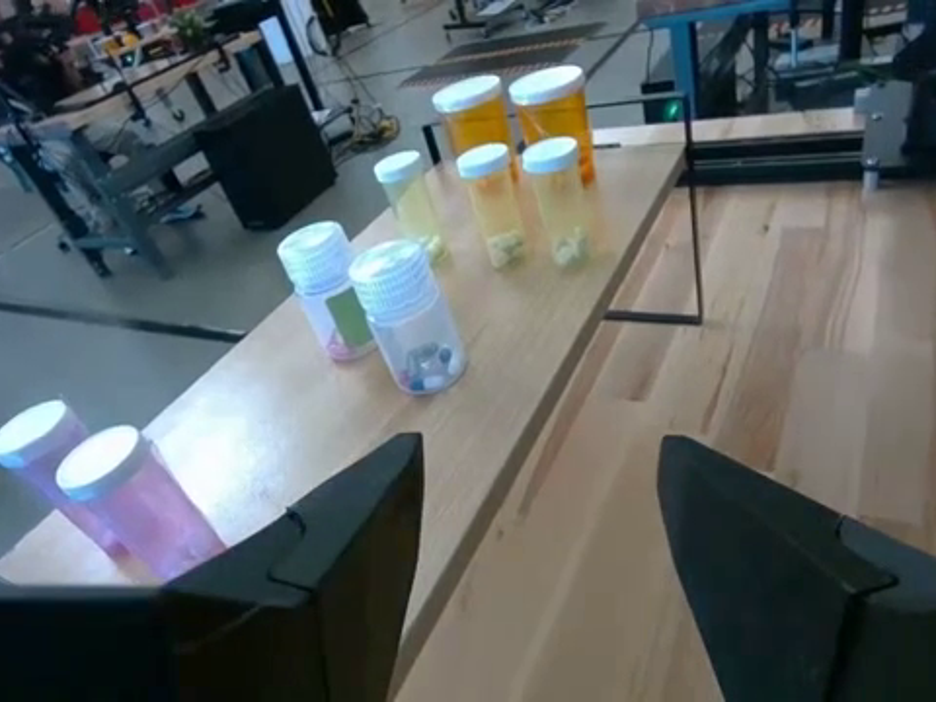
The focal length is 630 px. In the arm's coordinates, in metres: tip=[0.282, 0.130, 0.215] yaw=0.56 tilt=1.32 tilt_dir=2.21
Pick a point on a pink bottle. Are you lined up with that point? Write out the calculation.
Pink bottle: at (116, 478)
Spot straight below the gripper: below the image
Gap right in the image ≈ -0.135 m
Gap up in the image ≈ 0.053 m
Image right, in the arm's axes = (cos(yaw), sin(yaw)) = (cos(0.56), sin(0.56)) = (0.847, 0.531)
Image up, in the arm's axes = (-sin(yaw), cos(yaw)) = (-0.531, 0.847)
Move = gap right × image right + gap up × image up = -0.135 × (0.847, 0.531) + 0.053 × (-0.531, 0.847) = (-0.142, -0.027) m
New position = tip + move = (0.282, 0.130) + (-0.142, -0.027) = (0.140, 0.103) m
Distance to move = √((-0.142)² + (-0.027)²) = 0.145 m
Lined up (within 0.02 m)? 0.145 ≥ 0.02, so no
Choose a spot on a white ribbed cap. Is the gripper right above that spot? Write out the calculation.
White ribbed cap: at (316, 250)
Spot straight below the gripper: below the image
Gap right in the image ≈ -0.101 m
Gap up in the image ≈ 0.180 m
Image right, in the arm's axes = (cos(yaw), sin(yaw)) = (cos(0.56), sin(0.56)) = (0.847, 0.531)
Image up, in the arm's axes = (-sin(yaw), cos(yaw)) = (-0.531, 0.847)
Move = gap right × image right + gap up × image up = -0.101 × (0.847, 0.531) + 0.180 × (-0.531, 0.847) = (-0.181, 0.099) m
New position = tip + move = (0.282, 0.130) + (-0.181, 0.099) = (0.101, 0.229) m
Distance to move = √((-0.181)² + 0.099²) = 0.206 m
Lined up (within 0.02 m)? 0.206 ≥ 0.02, so no
